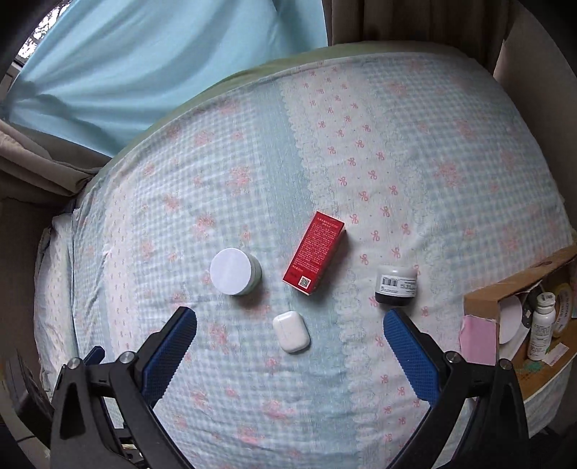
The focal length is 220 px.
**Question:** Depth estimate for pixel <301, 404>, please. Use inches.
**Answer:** Close to 11.3in.

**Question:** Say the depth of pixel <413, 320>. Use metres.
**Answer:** Around 0.267m.

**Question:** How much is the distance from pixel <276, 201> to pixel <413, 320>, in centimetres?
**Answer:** My estimate is 27.8cm.

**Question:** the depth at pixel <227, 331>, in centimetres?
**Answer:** Pixel <227, 331> sits about 34.0cm away.

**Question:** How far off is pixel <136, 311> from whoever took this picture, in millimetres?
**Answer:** I'd estimate 407mm.

